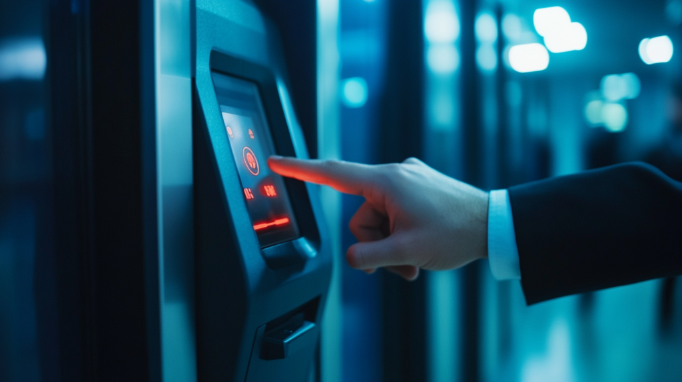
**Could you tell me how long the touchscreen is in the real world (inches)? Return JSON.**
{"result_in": 5.1}

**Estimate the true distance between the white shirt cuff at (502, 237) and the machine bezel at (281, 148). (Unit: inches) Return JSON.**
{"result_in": 7.9}

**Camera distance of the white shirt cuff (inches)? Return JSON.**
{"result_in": 19.6}

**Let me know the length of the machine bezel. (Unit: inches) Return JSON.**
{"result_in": 6.6}

